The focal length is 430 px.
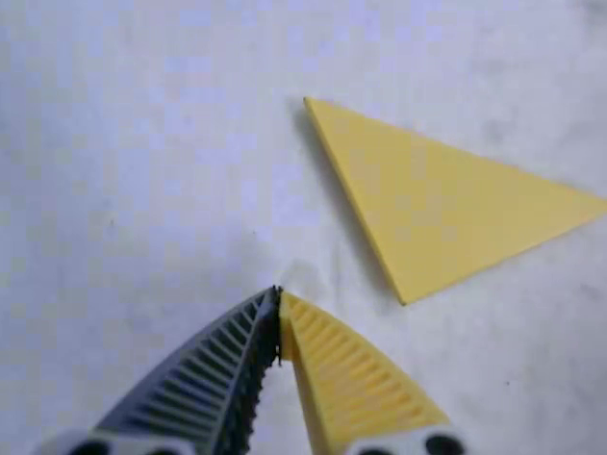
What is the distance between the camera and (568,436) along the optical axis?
13.8cm

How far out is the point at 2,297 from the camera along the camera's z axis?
0.145 meters

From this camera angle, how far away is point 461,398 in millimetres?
139

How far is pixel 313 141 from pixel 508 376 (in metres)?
0.097

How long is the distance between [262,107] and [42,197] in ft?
0.255

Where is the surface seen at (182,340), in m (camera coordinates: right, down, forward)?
(-0.040, 0.037, 0.142)

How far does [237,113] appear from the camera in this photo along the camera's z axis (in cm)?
13.9

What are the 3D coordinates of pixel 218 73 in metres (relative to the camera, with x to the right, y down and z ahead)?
(-0.027, -0.049, 0.138)

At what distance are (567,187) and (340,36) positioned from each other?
84 mm

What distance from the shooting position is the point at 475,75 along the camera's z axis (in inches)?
5.30

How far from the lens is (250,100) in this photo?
138 mm

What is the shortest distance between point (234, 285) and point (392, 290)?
0.051 meters

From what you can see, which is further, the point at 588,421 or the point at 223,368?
the point at 588,421

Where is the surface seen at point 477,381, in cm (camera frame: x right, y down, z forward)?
(5.5, 4.9, 13.9)

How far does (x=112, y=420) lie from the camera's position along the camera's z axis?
0.263 ft

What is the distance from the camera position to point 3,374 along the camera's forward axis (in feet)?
0.478

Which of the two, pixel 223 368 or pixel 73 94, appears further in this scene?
pixel 73 94

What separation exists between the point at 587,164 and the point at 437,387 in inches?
3.28

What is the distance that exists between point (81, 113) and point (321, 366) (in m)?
0.111

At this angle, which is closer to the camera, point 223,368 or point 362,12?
point 223,368

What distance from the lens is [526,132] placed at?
135 millimetres
